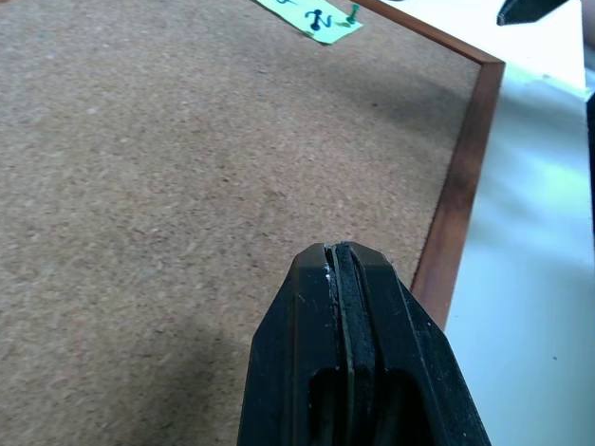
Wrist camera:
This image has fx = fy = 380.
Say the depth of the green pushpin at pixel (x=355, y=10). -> Approx. 10.9 inches
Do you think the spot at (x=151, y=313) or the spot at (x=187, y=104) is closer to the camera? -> The spot at (x=151, y=313)
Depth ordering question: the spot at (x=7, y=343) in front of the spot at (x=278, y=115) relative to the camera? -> Yes
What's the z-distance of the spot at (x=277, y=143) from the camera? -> Approx. 7.6 inches
